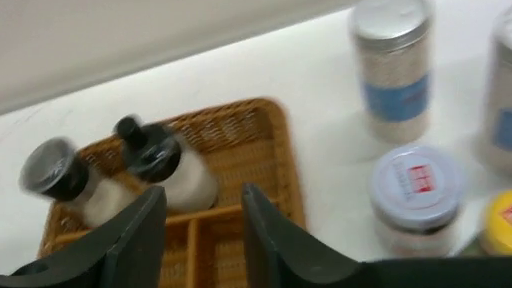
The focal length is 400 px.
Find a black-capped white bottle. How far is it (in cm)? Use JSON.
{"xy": [157, 154], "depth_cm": 36.0}
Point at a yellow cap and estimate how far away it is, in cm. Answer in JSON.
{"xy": [508, 236], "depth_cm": 15.8}
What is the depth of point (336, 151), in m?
0.42
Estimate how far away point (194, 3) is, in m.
0.58
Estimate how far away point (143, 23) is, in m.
0.61
